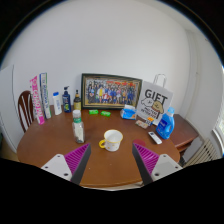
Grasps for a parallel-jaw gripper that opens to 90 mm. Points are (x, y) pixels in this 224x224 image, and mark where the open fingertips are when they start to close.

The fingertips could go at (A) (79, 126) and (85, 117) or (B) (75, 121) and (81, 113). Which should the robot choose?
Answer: B

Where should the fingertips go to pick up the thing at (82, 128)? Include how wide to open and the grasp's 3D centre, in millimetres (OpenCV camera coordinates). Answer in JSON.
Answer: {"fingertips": [[71, 118], [83, 117]], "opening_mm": 62, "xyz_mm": [-173, 33, 404]}

